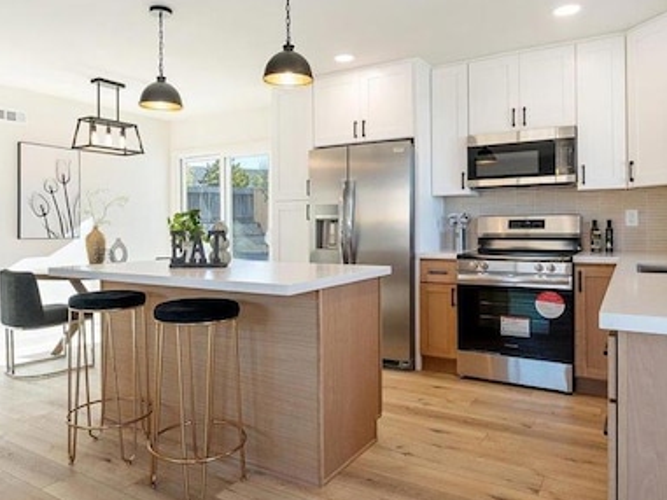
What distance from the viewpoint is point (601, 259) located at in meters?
3.45

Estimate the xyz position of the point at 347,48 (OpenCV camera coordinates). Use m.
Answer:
(0.10, -1.51, 3.79)

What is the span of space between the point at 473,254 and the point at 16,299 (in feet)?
11.1

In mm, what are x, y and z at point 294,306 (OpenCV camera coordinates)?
(-176, 249, 2302)

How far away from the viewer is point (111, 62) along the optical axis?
157 inches

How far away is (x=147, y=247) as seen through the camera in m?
6.07

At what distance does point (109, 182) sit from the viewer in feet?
18.3

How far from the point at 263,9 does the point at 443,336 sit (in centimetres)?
261

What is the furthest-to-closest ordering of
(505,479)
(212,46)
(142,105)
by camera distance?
1. (212,46)
2. (142,105)
3. (505,479)

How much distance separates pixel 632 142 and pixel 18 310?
4.50 m

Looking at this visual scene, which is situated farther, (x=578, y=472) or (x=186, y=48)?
(x=186, y=48)

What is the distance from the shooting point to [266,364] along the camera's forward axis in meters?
2.40

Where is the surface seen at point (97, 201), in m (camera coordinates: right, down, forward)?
(-2.57, -0.53, 5.45)

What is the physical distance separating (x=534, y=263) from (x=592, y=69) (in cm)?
143

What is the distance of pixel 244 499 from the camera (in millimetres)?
2163

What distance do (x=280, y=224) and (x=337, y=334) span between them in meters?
2.58

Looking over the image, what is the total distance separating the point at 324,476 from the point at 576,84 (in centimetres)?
314

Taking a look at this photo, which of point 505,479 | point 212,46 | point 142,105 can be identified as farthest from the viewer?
point 212,46

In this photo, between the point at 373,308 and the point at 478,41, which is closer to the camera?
the point at 373,308

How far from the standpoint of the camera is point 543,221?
407cm

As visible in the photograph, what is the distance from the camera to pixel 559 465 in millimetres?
2501

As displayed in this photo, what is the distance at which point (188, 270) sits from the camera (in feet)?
8.70
